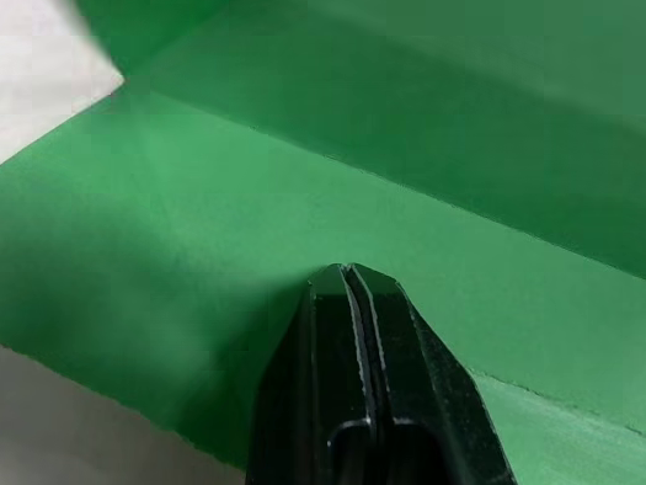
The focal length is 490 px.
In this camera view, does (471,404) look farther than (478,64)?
No

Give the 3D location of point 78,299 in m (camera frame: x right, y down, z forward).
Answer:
(-0.046, 0.011, 0.090)

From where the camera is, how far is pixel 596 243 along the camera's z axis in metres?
0.115

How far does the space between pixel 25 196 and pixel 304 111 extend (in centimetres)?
6.5

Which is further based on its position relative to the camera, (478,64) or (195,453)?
(478,64)

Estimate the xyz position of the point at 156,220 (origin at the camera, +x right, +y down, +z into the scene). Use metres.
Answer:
(-0.035, -0.005, 0.101)

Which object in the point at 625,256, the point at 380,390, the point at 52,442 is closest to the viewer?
the point at 380,390

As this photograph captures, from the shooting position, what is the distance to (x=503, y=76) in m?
0.108

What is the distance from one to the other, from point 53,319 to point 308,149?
67 millimetres

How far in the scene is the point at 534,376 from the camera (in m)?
0.098

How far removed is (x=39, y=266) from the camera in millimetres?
92

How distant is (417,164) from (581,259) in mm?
44

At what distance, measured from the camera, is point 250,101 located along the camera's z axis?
0.120 meters

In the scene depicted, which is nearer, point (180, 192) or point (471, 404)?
point (471, 404)

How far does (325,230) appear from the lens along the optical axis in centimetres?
10.7

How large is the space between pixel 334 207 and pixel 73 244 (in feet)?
0.181

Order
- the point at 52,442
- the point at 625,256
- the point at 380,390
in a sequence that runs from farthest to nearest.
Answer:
the point at 625,256
the point at 52,442
the point at 380,390

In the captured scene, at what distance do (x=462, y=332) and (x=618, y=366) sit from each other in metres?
0.035

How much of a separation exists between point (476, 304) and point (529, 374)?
0.017m

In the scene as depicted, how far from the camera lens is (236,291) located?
0.097m

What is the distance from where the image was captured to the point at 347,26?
111mm

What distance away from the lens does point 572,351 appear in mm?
102

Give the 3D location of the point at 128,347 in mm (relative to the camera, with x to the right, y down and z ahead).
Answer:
(-36, 19, 87)
